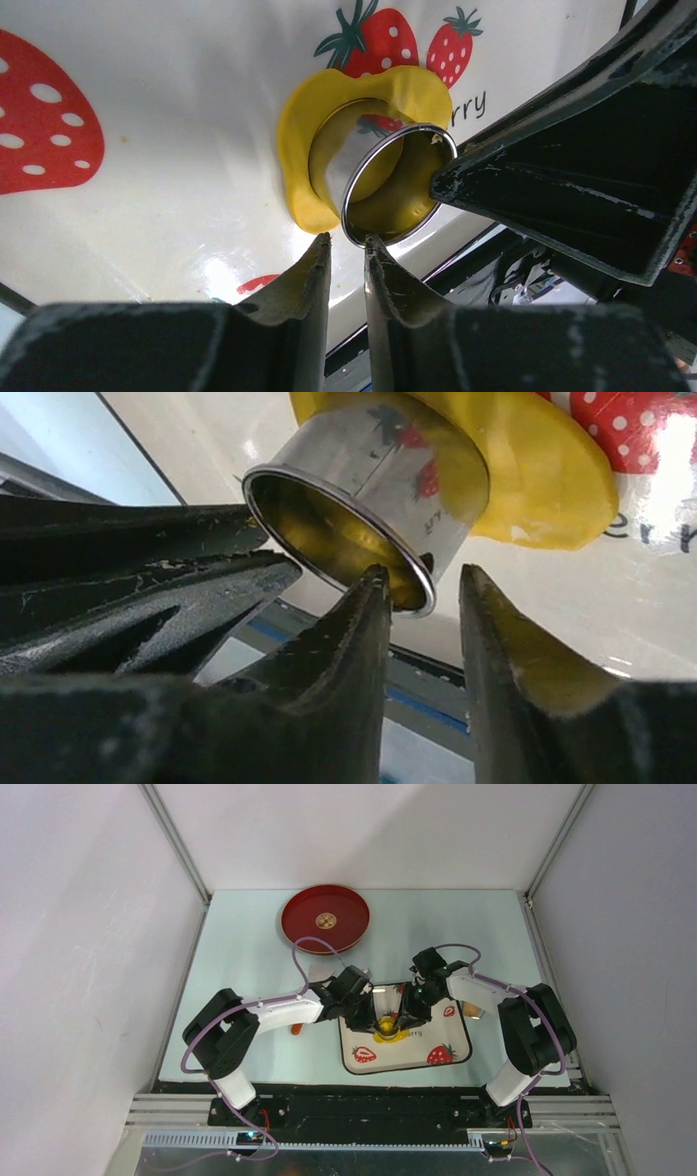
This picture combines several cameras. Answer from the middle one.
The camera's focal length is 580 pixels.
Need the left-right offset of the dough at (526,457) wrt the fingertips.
Right by 1.0 inches
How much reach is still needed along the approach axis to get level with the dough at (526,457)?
Around 0.8 inches
